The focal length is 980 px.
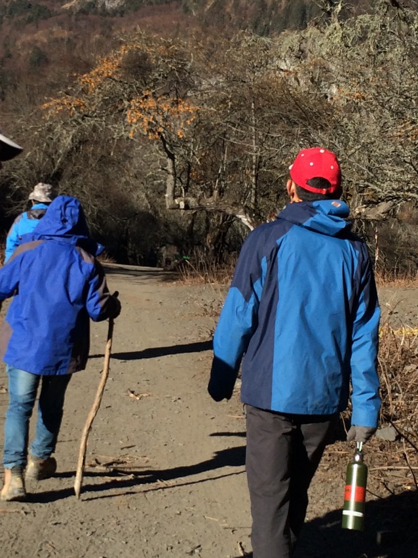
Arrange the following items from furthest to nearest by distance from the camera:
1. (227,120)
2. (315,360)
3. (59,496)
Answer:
(227,120) > (59,496) > (315,360)

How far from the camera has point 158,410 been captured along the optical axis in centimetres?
839

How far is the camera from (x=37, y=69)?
51.9 meters

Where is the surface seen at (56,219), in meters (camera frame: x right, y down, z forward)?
(-0.92, -0.36, 5.83)

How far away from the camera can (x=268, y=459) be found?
392cm

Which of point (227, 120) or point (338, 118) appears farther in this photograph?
point (227, 120)

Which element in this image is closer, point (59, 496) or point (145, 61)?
point (59, 496)

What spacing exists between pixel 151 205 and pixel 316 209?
1150 inches

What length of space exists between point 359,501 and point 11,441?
2349 mm

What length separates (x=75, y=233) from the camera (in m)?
5.88

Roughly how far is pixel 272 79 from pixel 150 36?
753cm

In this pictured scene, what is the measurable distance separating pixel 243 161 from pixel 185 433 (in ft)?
67.7

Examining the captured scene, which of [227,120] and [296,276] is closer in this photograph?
[296,276]

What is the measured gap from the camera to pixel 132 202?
110ft

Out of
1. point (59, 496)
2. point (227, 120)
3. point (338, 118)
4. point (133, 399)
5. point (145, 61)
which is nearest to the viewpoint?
point (59, 496)

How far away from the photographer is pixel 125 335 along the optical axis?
1260cm

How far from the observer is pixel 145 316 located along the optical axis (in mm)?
14668

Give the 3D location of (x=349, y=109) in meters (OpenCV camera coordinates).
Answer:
(2.64, -3.22, 18.80)

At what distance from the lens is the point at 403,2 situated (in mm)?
30710

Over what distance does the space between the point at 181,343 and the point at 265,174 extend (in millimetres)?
15679

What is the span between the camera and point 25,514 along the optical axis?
5.38m

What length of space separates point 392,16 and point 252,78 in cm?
601

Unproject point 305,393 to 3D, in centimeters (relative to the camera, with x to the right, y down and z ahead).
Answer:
(37, 44, 386)
